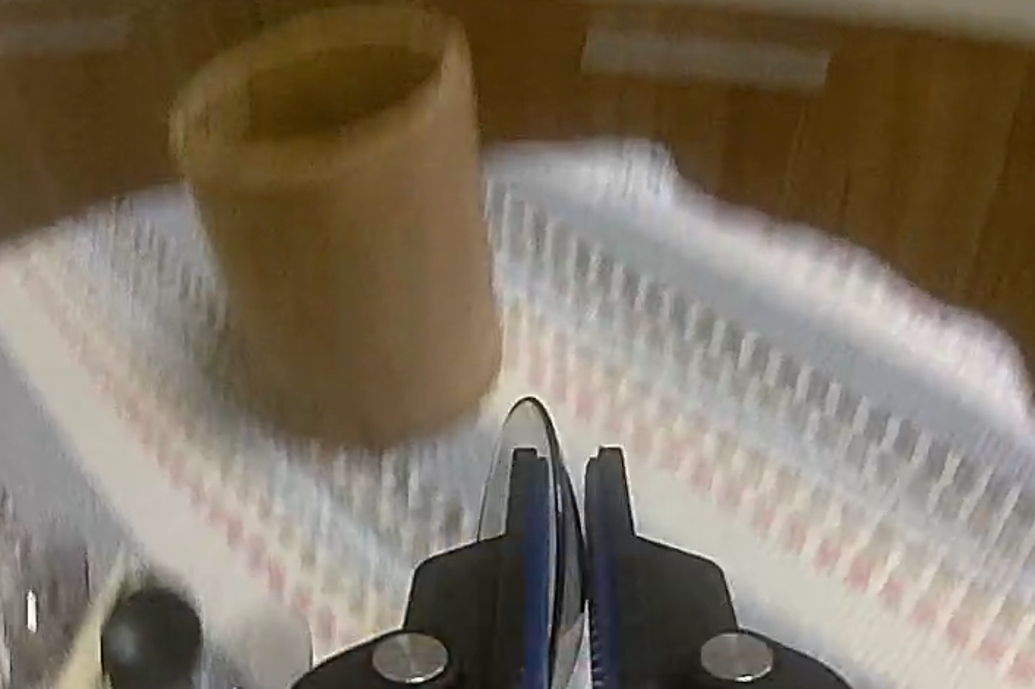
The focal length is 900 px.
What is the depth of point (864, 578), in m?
0.271
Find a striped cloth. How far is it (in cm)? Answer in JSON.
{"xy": [845, 439], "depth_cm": 31.4}
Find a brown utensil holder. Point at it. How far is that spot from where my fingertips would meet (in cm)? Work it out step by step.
Where the fingertips would meet: pixel (573, 514), depth ≈ 12.9 cm
Brown utensil holder: pixel (349, 281), depth ≈ 26.2 cm
Ahead = object depth - fingertip depth = 26.2 - 12.9 = 13.3 cm
Right of the fingertips ≈ -6.5 cm
Down from the fingertips ≈ -3.2 cm
Distance = sqrt(ahead^2 + right^2 + down^2) = sqrt(13.3^2 + (-6.5)^2 + (-3.2)^2) = 15.1 cm
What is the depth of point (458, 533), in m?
0.293
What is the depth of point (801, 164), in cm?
56.0
